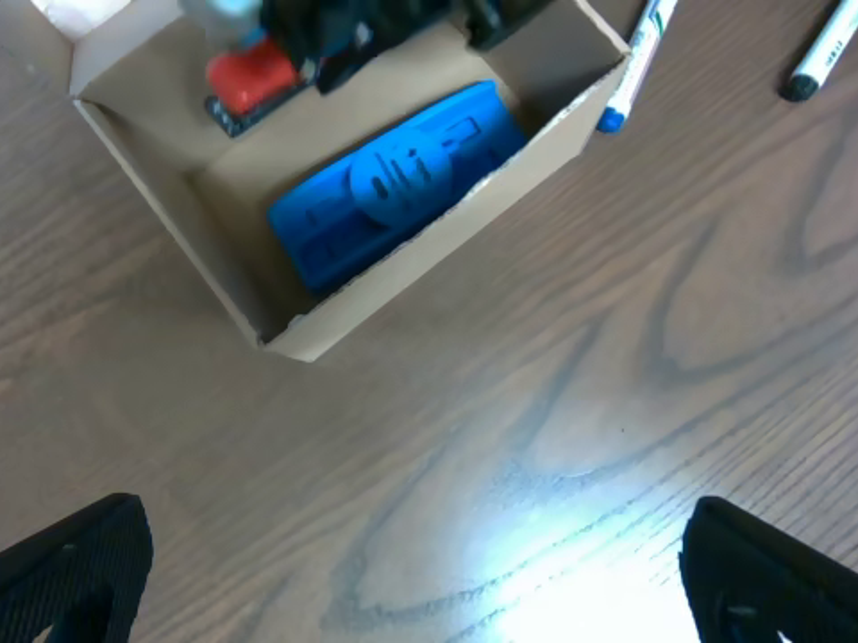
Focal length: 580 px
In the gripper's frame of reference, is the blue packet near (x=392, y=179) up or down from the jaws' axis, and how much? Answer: 0.6cm up
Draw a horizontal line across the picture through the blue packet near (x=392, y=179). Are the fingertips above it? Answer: No
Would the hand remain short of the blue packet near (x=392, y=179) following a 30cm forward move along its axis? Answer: No
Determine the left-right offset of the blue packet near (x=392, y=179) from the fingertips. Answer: 0.9cm to the left
